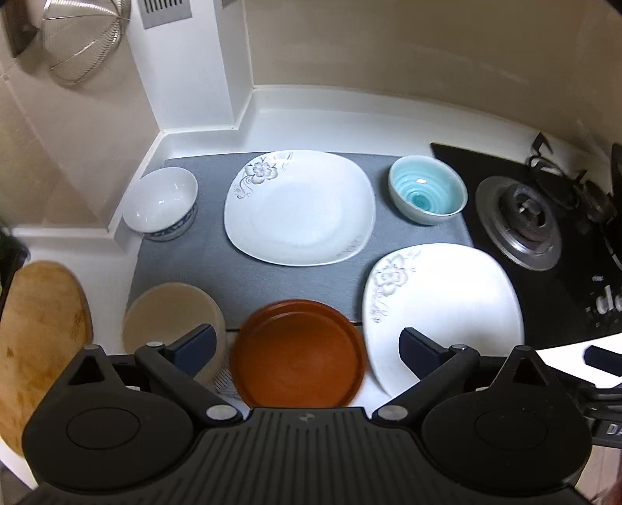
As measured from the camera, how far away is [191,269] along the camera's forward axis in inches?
14.34

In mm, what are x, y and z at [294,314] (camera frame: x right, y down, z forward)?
(-18, 63, 332)

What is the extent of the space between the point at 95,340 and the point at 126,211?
0.190 metres

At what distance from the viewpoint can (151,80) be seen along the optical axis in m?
0.340

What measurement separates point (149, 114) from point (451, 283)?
547mm

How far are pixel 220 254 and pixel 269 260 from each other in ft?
0.238

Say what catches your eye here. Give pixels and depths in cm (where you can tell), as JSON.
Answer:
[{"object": "wire strainer", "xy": [85, 39]}, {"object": "white counter", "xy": [311, 124], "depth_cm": 52.3}, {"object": "wooden board", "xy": [42, 342]}, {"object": "blue bowl", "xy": [427, 194], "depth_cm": 43.2}, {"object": "beige bowl", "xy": [171, 314], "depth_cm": 30.5}, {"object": "grey mat", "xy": [182, 267], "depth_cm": 36.6}]

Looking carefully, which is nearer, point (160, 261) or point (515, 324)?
point (515, 324)

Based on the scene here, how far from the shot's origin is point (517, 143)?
52.8 cm

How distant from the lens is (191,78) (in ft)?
1.154

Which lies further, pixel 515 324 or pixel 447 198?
pixel 447 198

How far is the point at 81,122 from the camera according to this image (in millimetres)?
246

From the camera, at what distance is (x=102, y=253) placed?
0.361m

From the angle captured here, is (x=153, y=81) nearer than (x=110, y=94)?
No

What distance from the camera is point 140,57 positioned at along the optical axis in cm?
29.9

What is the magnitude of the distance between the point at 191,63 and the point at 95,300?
1.239 ft

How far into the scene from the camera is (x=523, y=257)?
0.376 metres

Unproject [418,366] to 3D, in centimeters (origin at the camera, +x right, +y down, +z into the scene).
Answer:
(4.6, 4.5, 11.1)
